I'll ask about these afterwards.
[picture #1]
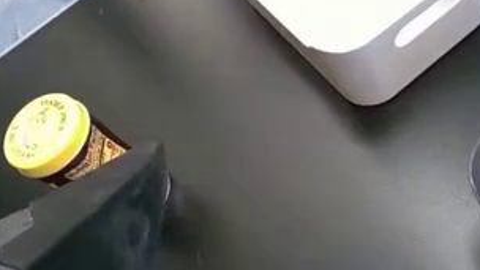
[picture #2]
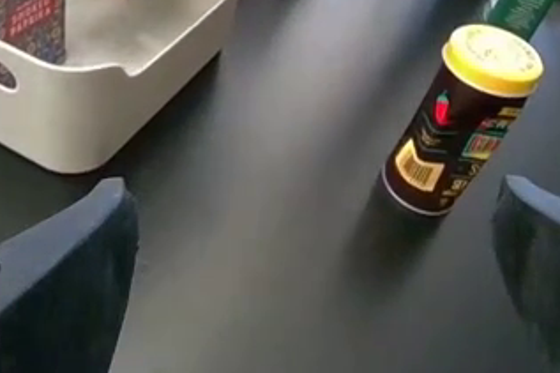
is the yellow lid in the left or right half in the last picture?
right

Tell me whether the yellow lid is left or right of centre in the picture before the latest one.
left

